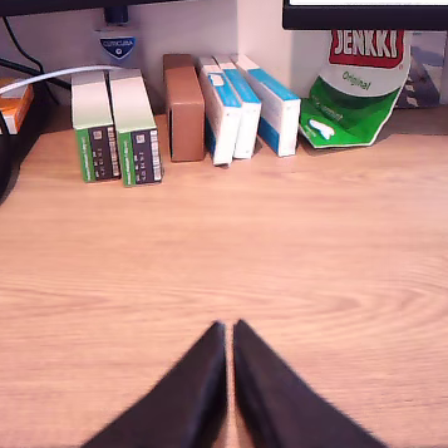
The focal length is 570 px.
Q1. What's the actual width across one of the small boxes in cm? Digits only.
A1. 3.1

